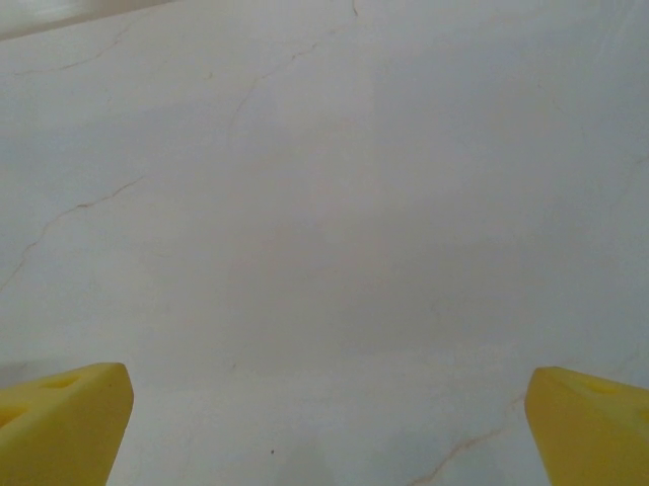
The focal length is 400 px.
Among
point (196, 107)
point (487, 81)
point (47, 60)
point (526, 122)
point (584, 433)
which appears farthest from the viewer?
point (47, 60)

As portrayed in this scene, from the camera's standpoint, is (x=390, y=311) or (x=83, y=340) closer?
(x=390, y=311)

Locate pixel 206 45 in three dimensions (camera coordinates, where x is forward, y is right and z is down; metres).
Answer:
(0.332, -0.097, -0.166)

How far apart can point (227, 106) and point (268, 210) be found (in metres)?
0.101

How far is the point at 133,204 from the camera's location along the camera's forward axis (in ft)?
0.860

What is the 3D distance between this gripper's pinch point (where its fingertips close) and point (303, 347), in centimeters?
10.6

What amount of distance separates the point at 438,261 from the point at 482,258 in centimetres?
2.2

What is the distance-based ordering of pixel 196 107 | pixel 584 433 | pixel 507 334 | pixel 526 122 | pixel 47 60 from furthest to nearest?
1. pixel 47 60
2. pixel 196 107
3. pixel 526 122
4. pixel 507 334
5. pixel 584 433

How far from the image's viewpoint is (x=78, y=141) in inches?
11.89

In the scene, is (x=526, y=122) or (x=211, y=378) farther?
(x=526, y=122)

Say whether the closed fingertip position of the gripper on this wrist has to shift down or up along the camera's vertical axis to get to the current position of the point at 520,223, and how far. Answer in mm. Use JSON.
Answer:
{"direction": "up", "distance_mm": 44}

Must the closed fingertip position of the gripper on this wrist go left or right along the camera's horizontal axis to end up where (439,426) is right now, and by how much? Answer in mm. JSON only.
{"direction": "right", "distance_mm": 49}

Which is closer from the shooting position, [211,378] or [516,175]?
[211,378]

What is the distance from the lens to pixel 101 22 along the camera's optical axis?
14.91 inches

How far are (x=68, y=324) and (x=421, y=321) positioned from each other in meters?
0.197

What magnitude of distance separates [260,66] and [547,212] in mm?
228

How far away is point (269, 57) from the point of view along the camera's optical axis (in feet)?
1.016

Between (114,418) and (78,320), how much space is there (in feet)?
0.551

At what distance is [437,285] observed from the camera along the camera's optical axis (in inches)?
7.92

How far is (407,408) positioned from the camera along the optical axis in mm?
177

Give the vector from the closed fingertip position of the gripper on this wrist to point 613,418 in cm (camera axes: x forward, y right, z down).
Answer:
(-2.7, 4.8, -0.4)

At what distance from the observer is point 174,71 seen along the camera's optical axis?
1.058 ft

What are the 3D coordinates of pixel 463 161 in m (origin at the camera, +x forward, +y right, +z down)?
(0.234, 0.083, -0.048)

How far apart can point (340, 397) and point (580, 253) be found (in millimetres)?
137

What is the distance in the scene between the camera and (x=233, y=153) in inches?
10.55

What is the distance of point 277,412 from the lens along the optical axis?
185 millimetres

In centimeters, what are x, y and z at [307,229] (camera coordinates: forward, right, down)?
(23.0, -0.8, -0.8)
